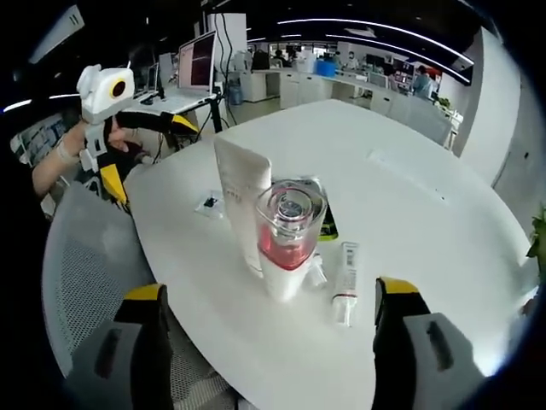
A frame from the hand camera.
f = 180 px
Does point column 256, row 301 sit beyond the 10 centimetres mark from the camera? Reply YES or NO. YES
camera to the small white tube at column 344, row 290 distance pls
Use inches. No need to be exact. about 7 inches
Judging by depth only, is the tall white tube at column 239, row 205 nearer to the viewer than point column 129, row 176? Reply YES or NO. YES
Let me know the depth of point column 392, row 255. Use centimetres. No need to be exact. about 24 centimetres
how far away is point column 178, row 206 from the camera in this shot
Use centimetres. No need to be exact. about 33 centimetres
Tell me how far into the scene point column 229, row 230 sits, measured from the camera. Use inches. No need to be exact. about 11 inches
